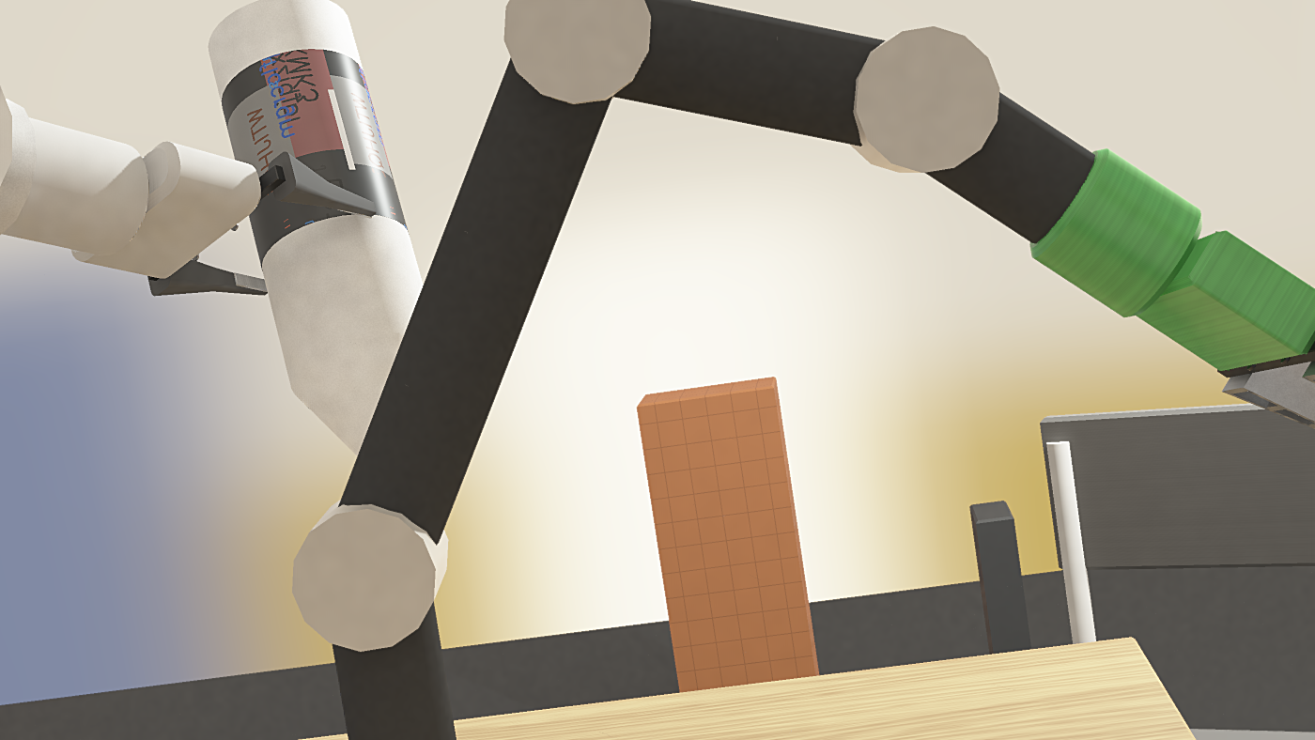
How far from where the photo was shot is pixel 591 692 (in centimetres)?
474.3

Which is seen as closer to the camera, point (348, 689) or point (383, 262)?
point (348, 689)

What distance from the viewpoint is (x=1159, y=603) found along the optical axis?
4773 millimetres

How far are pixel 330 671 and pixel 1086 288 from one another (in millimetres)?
4783

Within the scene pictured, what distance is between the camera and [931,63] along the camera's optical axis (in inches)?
29.53

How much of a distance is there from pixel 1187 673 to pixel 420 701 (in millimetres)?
3641

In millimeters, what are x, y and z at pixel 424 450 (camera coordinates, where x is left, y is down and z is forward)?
(90, 31, 759)

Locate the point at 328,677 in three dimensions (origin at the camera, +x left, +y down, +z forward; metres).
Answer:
(0.883, 0.825, 5.304)

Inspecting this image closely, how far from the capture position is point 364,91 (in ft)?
3.90

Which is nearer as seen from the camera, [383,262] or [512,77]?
[512,77]

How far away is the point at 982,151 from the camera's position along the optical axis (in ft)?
2.50

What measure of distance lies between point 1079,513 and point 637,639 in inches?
115.00

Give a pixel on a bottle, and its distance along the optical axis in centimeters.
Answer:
(310, 251), 111.8 centimeters

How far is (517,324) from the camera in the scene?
0.77m

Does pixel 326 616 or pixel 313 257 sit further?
pixel 313 257

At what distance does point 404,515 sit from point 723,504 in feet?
10.35

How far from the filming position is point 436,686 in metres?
0.78

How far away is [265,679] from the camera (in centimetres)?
539.3
